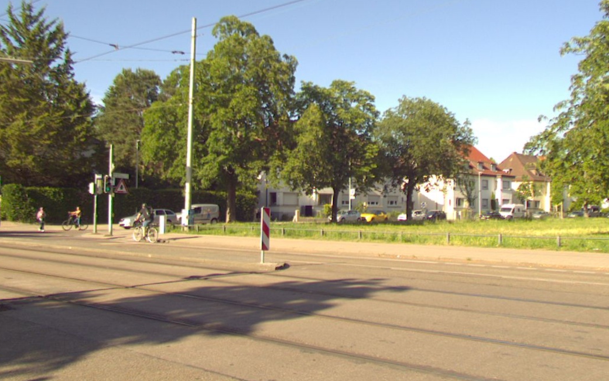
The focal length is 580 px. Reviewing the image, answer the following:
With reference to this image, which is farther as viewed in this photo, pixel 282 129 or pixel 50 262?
pixel 282 129

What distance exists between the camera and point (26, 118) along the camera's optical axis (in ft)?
147

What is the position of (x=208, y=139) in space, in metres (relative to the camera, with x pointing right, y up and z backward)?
(-6.05, 3.09, -36.71)

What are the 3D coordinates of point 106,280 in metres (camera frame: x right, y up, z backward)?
(-3.85, -1.70, -11.28)

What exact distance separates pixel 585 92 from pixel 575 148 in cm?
195

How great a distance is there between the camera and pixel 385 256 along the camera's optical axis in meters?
19.7

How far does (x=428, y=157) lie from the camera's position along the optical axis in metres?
48.2

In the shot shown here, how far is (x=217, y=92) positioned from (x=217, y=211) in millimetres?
19237

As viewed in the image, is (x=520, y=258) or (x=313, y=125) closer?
(x=520, y=258)

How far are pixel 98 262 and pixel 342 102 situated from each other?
32.7 m

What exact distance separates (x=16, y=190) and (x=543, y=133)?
125 feet

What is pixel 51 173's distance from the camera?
1804 inches

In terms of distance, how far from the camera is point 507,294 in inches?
381

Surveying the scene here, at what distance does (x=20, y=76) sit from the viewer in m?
43.2

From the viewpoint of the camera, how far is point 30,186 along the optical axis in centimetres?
4599

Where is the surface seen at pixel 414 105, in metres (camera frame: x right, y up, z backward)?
(9.75, 7.33, -52.29)

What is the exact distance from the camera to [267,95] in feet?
135

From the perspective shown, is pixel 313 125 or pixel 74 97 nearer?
pixel 313 125

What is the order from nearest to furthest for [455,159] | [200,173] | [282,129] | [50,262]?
[50,262] < [200,173] < [282,129] < [455,159]

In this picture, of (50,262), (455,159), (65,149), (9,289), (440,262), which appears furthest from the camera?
(455,159)

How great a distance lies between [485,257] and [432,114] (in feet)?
108

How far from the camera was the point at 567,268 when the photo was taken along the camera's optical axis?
633 inches

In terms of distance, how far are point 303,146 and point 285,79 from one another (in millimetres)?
4447
